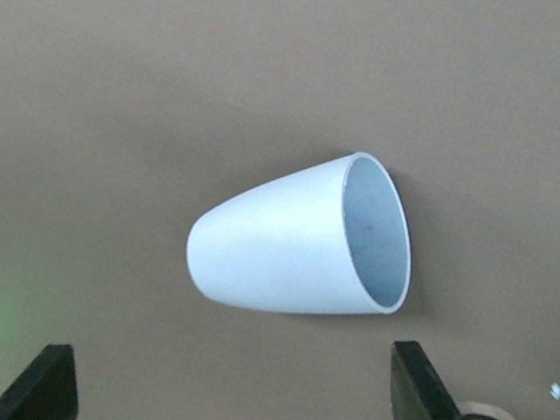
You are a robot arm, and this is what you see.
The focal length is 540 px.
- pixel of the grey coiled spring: can't see any grey coiled spring
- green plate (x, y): not visible
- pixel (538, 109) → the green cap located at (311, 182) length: not in this picture
